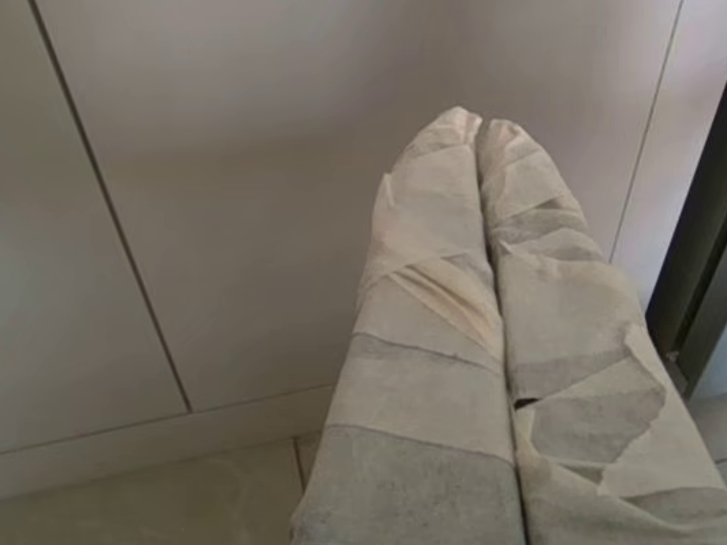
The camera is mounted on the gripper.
What distance separates the spot at pixel <43, 73> from the camera?
[A] 57 cm
[B] 94 cm
[A] 57 cm
Which of the spot at pixel <207, 211> and the spot at pixel <709, 142> is the camera farther from?
[A] the spot at pixel <709, 142>
[B] the spot at pixel <207, 211>
[A] the spot at pixel <709, 142>
How far into the scene is the spot at pixel <345, 226>, counting from the camera?
[A] 76 cm
[B] 25 cm
[C] 44 cm
[D] 14 cm
[A] 76 cm
Where along the depth axis is the spot at pixel <137, 325>, counting from the camera?
[A] 54 cm
[B] 36 cm
[C] 120 cm
[D] 81 cm
[D] 81 cm
depth of the spot at pixel <524, 84>
[A] 9 cm
[B] 68 cm
[C] 18 cm
[D] 35 cm
[B] 68 cm
the depth at the spot at pixel <517, 100>?
[A] 69 cm
[B] 128 cm
[C] 37 cm
[A] 69 cm
